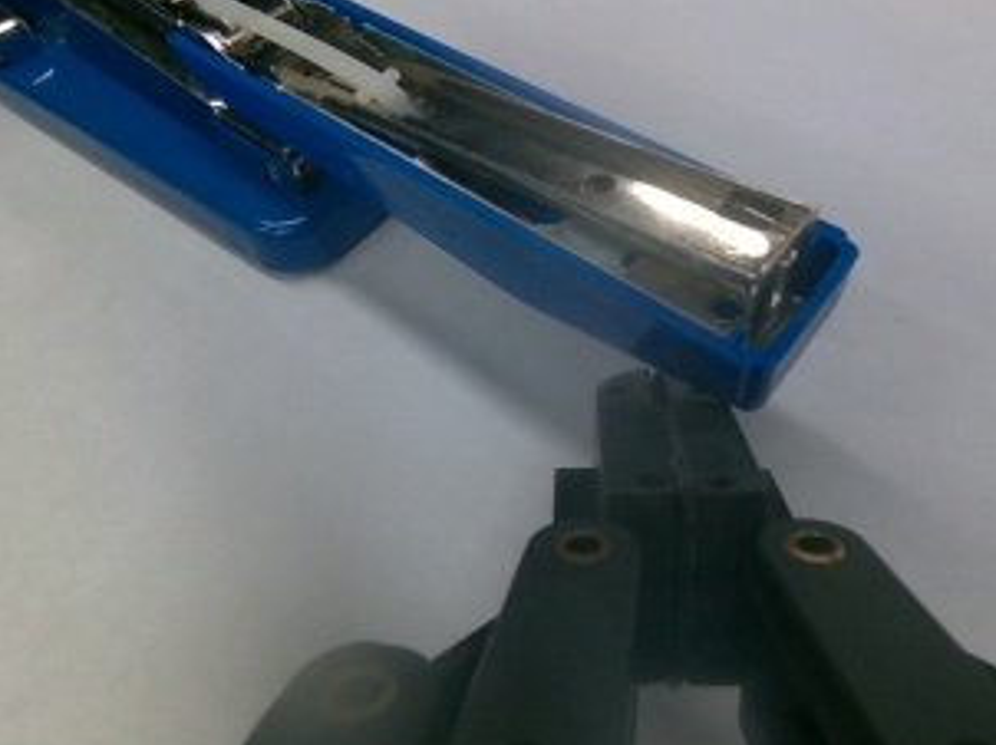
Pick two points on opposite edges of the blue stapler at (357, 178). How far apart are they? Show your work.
Real size ≈ 4.4 cm
Endpoints: (317, 266), (421, 38)
Apparent size = √((421 − 317)² + (266 − 38)²) = 251 px
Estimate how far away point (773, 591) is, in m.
0.064
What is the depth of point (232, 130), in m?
0.126
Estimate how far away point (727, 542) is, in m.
0.075
